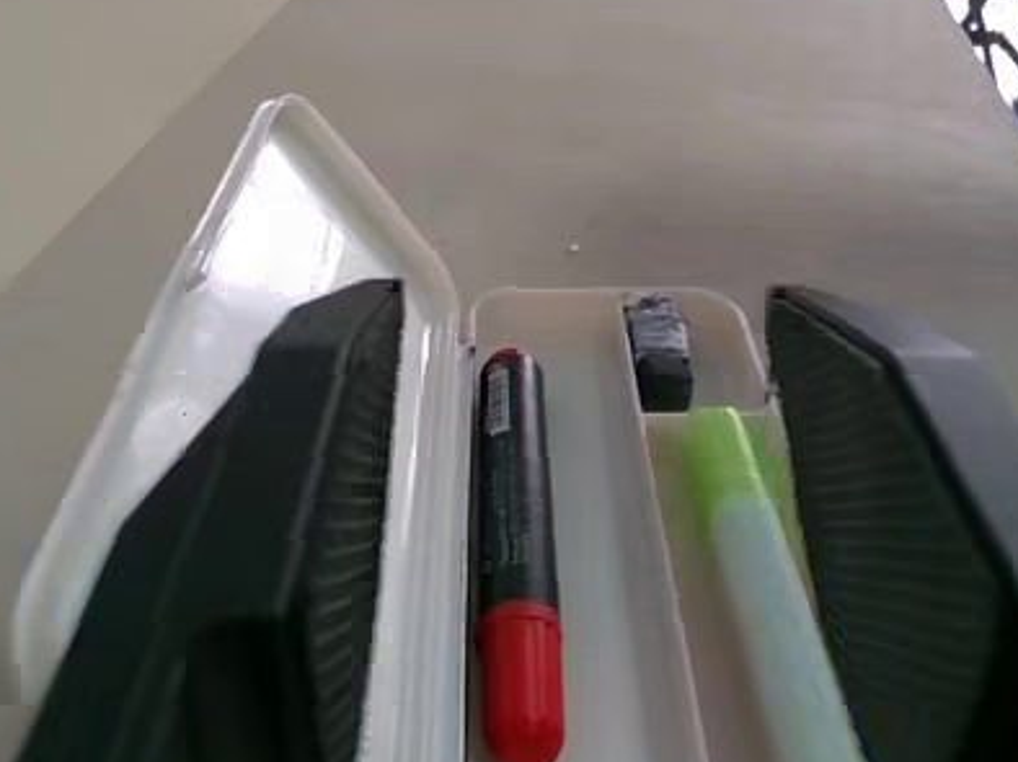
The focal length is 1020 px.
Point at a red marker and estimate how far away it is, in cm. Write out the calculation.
Position in the image: (520, 626)
Opposite edges: (478, 564), (553, 561)
Span in pixels = sqrt((553 - 478)^2 + (564 - 561)^2) = 75 px
Real span: about 1.7 cm
Distance = focal length * real span / span in pixels = 1020 * 1.7 / 75 = 23.1 cm
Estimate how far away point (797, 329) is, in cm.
9.8
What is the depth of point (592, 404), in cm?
31.4
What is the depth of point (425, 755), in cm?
20.2
